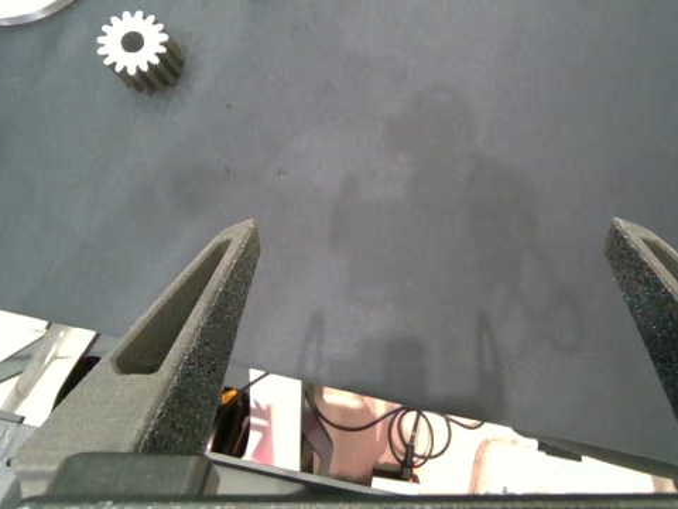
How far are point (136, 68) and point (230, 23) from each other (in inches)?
2.81

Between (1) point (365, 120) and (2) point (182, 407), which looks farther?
(1) point (365, 120)

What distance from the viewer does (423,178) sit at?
294 millimetres

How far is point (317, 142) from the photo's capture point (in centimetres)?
30.2

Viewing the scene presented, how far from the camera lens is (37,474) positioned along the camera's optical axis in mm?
67

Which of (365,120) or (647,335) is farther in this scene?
(365,120)

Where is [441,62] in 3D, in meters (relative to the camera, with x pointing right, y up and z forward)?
(0.070, 0.130, 0.304)

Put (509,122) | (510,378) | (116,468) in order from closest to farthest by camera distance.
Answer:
(116,468), (510,378), (509,122)

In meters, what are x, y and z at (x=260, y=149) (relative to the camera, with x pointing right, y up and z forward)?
(-0.050, 0.068, 0.304)

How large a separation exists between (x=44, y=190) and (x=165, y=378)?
0.285 meters

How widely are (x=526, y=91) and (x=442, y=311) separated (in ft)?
0.524

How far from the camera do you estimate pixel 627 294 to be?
107mm

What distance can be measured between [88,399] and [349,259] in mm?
220

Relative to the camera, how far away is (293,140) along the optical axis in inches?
11.95

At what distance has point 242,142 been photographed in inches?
12.04

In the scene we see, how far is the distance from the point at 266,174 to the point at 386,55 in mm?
114

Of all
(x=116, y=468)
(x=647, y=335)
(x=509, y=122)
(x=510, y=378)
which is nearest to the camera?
(x=116, y=468)

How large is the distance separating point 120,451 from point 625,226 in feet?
0.384

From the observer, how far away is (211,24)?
319 millimetres

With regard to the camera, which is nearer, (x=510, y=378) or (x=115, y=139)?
(x=510, y=378)

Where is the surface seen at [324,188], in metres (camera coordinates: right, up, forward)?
(-0.009, 0.042, 0.298)

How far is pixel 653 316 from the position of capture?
0.311 ft

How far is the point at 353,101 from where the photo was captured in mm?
305
